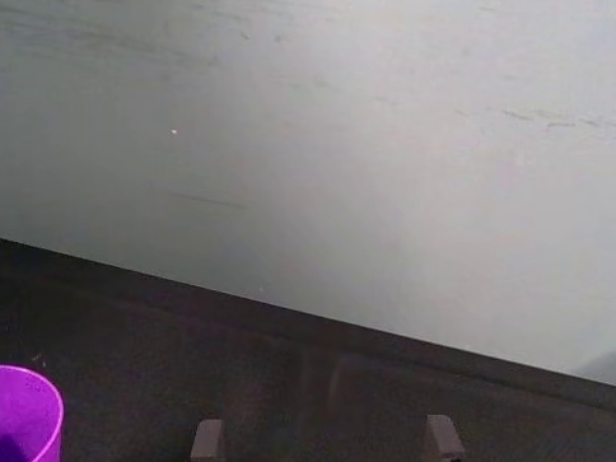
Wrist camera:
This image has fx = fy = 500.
**Question:** Estimate depth: point 507,372.
**Answer:** about 0.357 m

**Question:** Point 507,372 to point 598,73, how far?
**Answer:** about 0.385 m

**Question:** Work out how far point 453,229 is from point 64,433.
**Answer:** about 0.527 m

